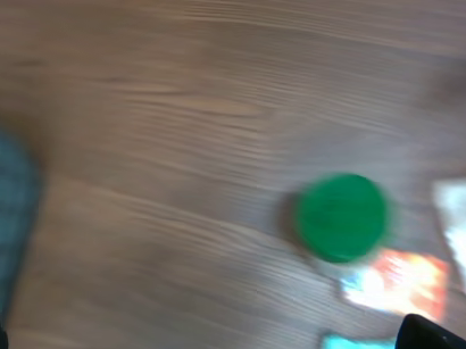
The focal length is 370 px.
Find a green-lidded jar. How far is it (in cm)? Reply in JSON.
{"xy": [341, 208], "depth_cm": 27.0}
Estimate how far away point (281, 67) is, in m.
0.38
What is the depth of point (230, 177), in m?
0.37
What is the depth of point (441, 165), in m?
0.34
